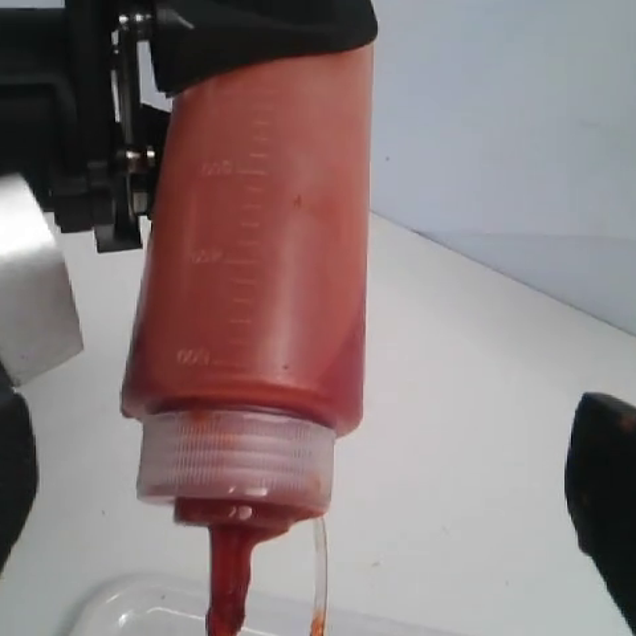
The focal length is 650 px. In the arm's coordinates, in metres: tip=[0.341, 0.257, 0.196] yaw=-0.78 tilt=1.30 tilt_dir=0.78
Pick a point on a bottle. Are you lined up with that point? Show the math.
Bottle: pixel (259, 253)
Going straight down, the gripper lands at: (295, 525)
Offset right in the picture ≈ -0.009 m
Offset up in the picture ≈ 0.047 m
Picture right, in the arm's axes = (cos(yaw), sin(yaw)) = (cos(-0.78), sin(-0.78)) = (0.711, -0.703)
Picture up, in the arm's axes = (-sin(yaw), cos(yaw)) = (0.703, 0.711)
Move = offset right × picture right + offset up × picture up = -0.009 × (0.711, -0.703) + 0.047 × (0.703, 0.711) = (0.027, 0.040) m
New position = tip + move = (0.341, 0.257) + (0.027, 0.040) = (0.368, 0.297) m
Distance to move = √(0.027² + 0.040²) = 0.048 m
Lined up (within 0.02 m)? 0.048 ≥ 0.02, so no
